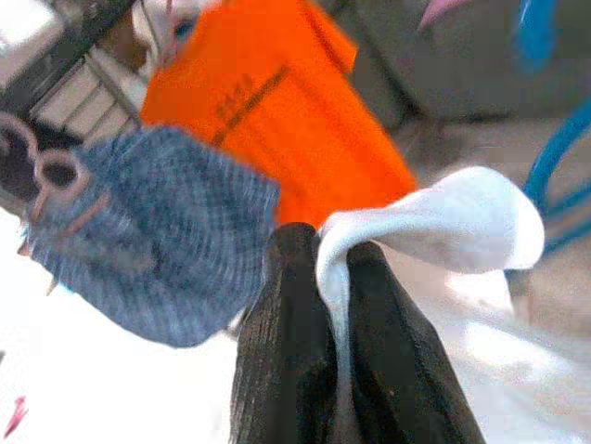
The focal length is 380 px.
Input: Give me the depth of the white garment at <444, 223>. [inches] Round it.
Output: 3 in
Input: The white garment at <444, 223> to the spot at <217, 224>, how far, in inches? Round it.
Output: 23 in
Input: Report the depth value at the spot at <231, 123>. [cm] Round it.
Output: 78 cm
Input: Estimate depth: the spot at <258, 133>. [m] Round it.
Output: 0.80 m
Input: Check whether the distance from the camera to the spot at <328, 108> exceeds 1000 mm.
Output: nope
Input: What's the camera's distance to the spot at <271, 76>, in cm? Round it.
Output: 74 cm
